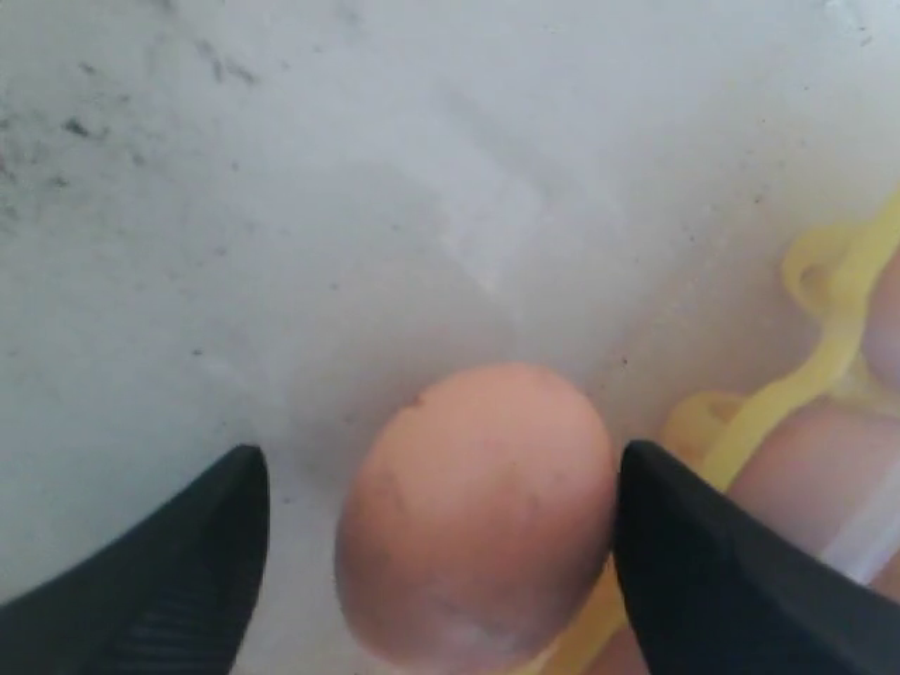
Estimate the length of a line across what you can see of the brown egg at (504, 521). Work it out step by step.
Actual size ≈ 4.1 cm
Edge pixels: (345, 503), (609, 534)
Size in pixels = √((609 - 345)² + (534 - 503)²) = 266 px
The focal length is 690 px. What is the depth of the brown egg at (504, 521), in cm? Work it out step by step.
Depth = focal length × actual size / size in pixels = 690 × 4.1 / 266 = 10.6 cm
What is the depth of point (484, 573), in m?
0.098
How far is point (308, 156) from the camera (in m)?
0.105
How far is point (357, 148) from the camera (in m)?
0.108
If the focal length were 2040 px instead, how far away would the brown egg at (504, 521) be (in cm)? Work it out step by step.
Depth = focal length × actual size / size in pixels = 2040 × 4.1 / 266 = 31.4 cm
